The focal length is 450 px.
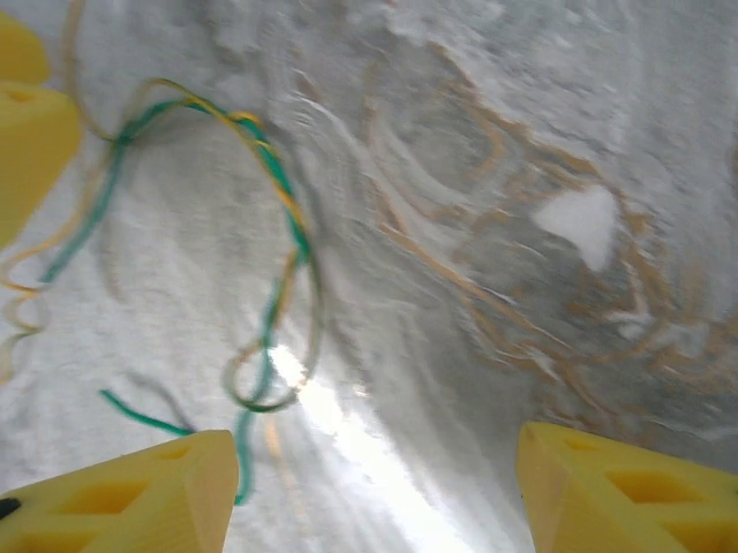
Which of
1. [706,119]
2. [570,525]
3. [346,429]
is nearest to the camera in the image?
[570,525]

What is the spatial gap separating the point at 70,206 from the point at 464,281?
0.167m

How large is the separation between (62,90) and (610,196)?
0.715ft

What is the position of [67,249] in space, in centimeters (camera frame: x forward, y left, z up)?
(18.6, 12.7, 1.2)

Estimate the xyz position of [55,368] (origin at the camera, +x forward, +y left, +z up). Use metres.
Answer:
(0.185, 0.131, -0.038)

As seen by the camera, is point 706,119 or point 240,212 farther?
point 240,212

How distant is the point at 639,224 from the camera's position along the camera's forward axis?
0.356 ft

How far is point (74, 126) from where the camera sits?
0.388ft

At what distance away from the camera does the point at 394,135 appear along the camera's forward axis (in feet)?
0.438

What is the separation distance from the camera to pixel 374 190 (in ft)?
0.444

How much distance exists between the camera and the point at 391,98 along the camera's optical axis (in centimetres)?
13.5

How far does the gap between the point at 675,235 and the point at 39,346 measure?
23.3cm

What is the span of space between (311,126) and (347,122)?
0.041 ft

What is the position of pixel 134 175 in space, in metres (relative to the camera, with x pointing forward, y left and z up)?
(0.174, 0.092, 0.039)

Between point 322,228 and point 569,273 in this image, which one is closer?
point 569,273

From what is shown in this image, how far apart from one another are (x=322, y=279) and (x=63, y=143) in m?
0.078

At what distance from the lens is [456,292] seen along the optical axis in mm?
125

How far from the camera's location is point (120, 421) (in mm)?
170

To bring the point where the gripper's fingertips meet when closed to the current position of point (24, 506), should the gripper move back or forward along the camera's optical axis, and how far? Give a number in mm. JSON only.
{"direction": "back", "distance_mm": 30}

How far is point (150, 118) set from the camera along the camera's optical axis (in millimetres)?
172

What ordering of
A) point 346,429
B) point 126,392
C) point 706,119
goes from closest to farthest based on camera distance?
point 706,119 < point 346,429 < point 126,392

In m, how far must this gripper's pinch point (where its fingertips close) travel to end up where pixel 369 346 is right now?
0.043

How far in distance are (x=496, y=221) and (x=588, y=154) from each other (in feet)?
0.092

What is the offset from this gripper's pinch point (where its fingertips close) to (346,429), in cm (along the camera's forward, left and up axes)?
(4.1, 0.8, -1.0)

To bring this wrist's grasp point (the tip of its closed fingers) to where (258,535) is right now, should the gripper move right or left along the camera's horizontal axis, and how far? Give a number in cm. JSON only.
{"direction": "left", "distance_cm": 3.7}

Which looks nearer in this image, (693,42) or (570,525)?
(570,525)

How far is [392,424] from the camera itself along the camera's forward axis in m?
0.129
